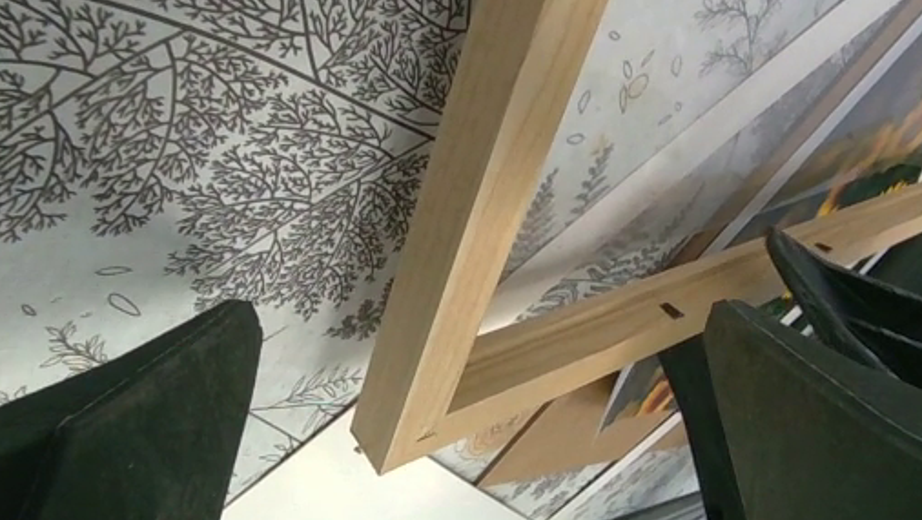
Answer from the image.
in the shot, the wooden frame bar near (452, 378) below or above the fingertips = below
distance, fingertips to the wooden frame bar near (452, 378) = 3.9 centimeters
